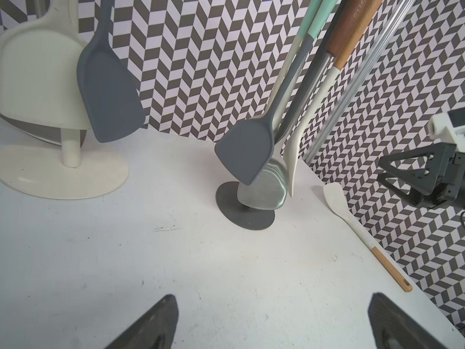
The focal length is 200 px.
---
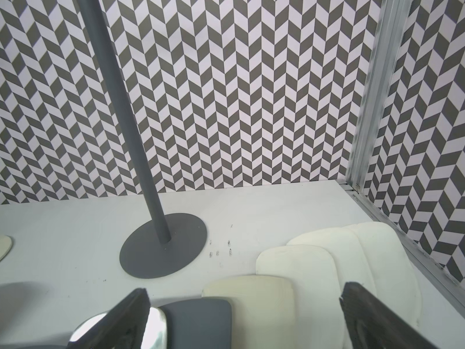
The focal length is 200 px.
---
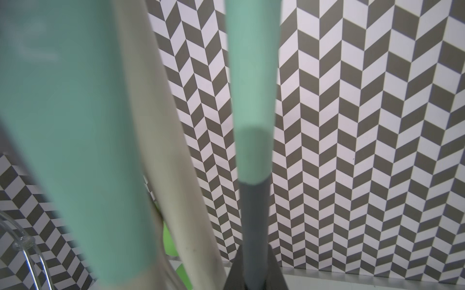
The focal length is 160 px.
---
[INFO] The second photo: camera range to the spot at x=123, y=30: 40.4 centimeters.
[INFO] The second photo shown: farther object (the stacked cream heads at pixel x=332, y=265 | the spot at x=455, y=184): The spot at x=455, y=184.
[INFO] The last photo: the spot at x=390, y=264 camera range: 30.8 centimeters.
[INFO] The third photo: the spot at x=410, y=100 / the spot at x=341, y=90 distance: 8.6 centimeters.
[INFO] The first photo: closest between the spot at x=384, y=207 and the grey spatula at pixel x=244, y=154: The grey spatula at pixel x=244, y=154.
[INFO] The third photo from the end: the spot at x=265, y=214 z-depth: 43.9 centimeters.
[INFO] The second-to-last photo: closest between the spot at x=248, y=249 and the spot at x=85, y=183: The spot at x=248, y=249.
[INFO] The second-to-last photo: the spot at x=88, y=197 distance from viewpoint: 59.8 centimeters.
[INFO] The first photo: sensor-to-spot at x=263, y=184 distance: 34.0 centimeters.
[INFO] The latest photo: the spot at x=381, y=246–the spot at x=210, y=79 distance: 40.9 centimeters.
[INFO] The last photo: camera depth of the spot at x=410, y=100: 21.2 centimeters.
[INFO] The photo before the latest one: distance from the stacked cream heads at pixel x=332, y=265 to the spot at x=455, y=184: 26.2 centimeters.
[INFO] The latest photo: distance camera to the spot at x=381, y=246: 29.9 centimeters.
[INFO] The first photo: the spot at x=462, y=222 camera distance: 43.0 centimeters.
